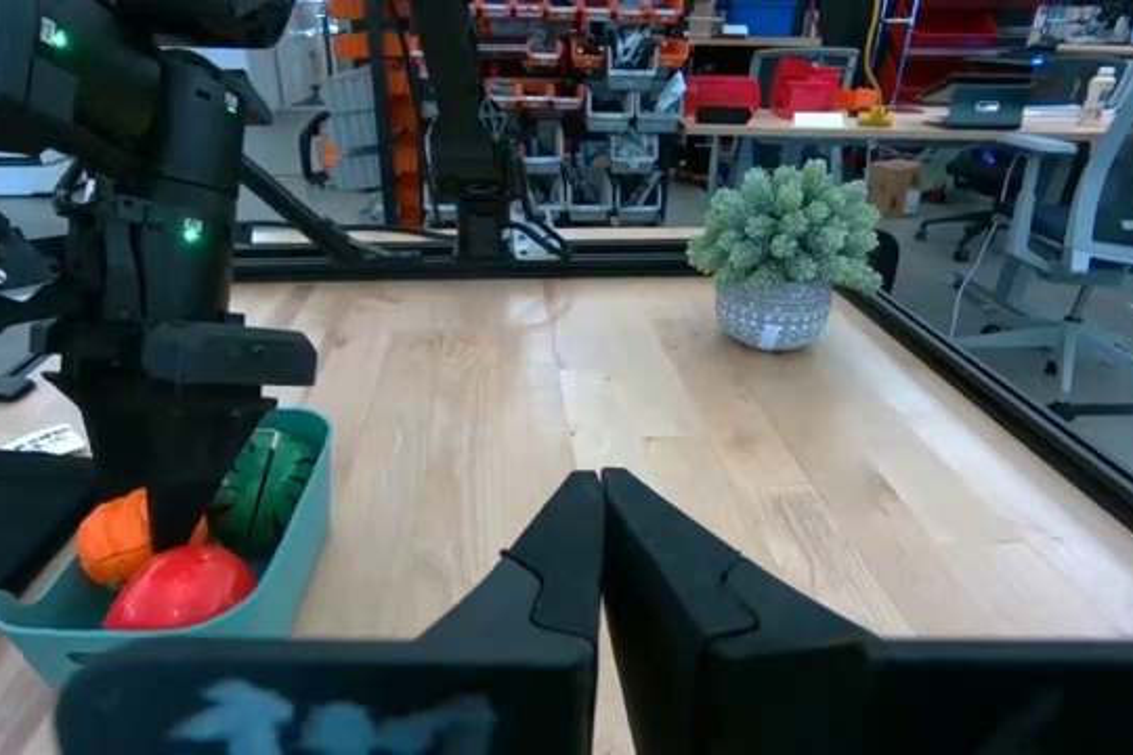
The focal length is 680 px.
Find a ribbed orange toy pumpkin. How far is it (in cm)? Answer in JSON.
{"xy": [114, 531], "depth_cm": 28.3}
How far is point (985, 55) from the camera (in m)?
3.485
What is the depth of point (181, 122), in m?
0.262
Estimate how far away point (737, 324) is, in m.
0.564
